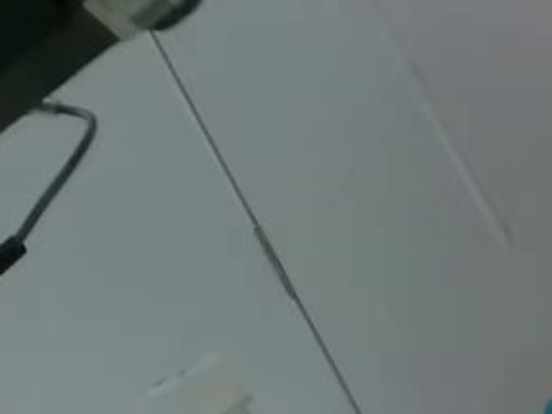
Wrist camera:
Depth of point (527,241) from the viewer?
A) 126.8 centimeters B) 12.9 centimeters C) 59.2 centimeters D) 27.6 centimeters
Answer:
C)
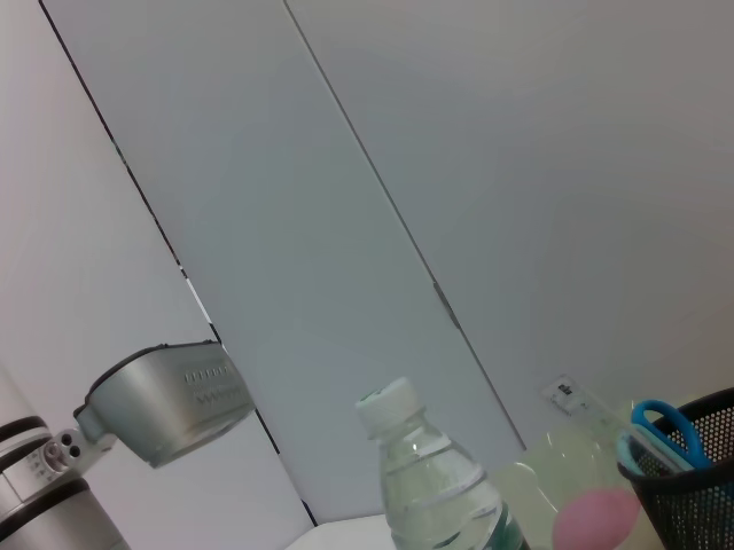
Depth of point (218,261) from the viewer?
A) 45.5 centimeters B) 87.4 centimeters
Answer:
B)
